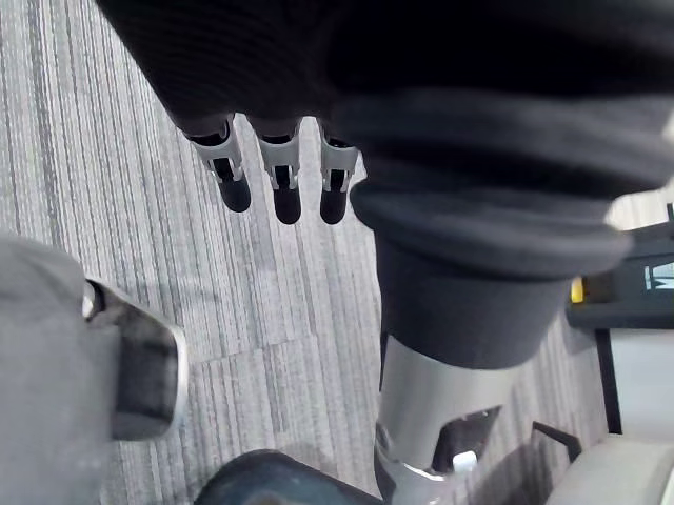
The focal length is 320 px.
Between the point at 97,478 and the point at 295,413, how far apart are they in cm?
39.2

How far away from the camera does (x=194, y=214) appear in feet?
1.33

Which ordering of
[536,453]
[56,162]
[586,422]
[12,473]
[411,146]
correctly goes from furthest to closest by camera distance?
[586,422] → [536,453] → [56,162] → [12,473] → [411,146]

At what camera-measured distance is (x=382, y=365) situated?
8.0cm

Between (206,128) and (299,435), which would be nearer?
(206,128)

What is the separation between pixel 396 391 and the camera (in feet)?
0.25

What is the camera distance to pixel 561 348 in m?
1.08

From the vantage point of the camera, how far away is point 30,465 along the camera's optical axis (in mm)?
77

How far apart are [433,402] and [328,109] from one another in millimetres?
67

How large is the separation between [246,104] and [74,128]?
39.8 centimetres

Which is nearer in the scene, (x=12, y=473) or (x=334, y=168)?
(x=12, y=473)

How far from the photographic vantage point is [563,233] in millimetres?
51

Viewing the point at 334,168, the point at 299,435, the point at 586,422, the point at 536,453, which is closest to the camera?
the point at 334,168

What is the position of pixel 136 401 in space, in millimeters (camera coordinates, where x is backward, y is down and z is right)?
(-129, 56, -85)

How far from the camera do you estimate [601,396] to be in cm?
127.6

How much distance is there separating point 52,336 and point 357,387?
47.1 centimetres

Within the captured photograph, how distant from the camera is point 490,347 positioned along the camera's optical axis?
0.204ft

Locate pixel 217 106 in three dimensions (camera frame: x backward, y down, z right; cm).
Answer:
(-7.8, -3.8, -3.1)

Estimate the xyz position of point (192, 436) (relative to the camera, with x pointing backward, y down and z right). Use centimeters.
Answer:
(-37.5, 20.5, -18.0)

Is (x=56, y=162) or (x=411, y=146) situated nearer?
(x=411, y=146)

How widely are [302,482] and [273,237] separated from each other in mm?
314

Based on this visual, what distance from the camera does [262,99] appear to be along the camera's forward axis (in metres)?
0.07

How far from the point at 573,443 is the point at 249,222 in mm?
1030
